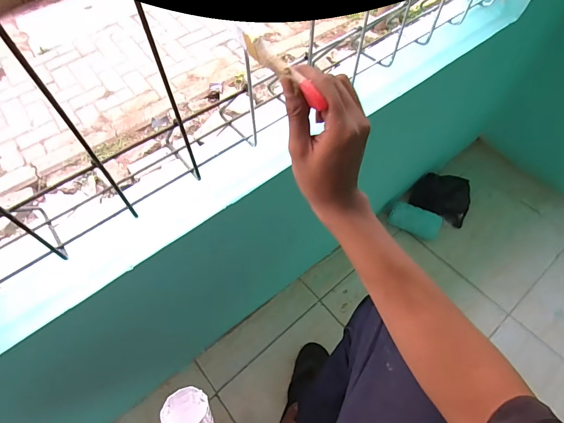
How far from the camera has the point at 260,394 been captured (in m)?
0.924

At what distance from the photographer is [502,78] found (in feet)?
4.110

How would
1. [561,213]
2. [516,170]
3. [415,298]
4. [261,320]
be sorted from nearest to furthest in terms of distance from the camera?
1. [415,298]
2. [261,320]
3. [561,213]
4. [516,170]

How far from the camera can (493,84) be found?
4.161 feet

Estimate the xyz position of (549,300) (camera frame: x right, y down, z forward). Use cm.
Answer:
(83.9, 28.0, 108.2)

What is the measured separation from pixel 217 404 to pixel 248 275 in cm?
35.4

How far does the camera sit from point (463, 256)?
3.923ft

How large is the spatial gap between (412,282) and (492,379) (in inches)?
4.06

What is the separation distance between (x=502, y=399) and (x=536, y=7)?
1.349 m

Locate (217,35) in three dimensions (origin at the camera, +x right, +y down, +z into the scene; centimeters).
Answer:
(-40.8, -110.0, 207.7)

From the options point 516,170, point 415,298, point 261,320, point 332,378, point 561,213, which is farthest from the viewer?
point 516,170

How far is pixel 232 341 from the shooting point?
1.006m

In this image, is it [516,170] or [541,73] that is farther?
[516,170]

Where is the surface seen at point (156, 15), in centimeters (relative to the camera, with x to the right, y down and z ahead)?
(-81.7, -126.8, 214.5)

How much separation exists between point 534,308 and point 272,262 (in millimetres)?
840

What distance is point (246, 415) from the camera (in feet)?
2.922

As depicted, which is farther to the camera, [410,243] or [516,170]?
[516,170]

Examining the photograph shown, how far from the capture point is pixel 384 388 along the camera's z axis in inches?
19.46

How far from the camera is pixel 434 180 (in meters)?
1.243

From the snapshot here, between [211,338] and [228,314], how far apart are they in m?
0.085

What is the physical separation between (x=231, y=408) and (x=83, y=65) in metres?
2.002

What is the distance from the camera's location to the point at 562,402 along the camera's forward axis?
0.929m

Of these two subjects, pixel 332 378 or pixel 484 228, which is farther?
pixel 484 228
